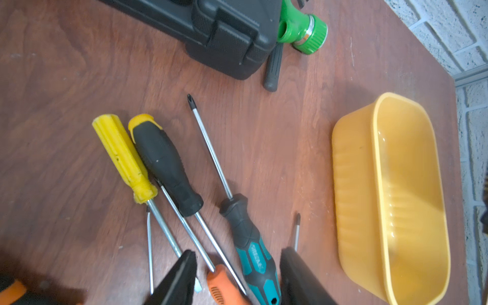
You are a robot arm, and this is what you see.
Starting from the current fingertip position, how should the arm move in the gripper frame to reach the slim yellow-handled screwdriver located at 107,124?
[A] 9.9cm to the right, 5.0cm up, 6.1cm forward
[B] 9.9cm to the right, 5.0cm down, 6.1cm forward
[C] 9.9cm to the left, 5.0cm up, 6.1cm forward
[D] 9.9cm to the left, 5.0cm down, 6.1cm forward
=> C
The distance from the gripper fingertips to the teal-and-black-handled screwdriver located at 256,259 is what?
[A] 12.3cm
[B] 7.4cm
=> B
What's the straight-line gap from fingertip to the black tool case located at 227,31?
[A] 8.0cm
[B] 27.1cm
[C] 14.8cm
=> C
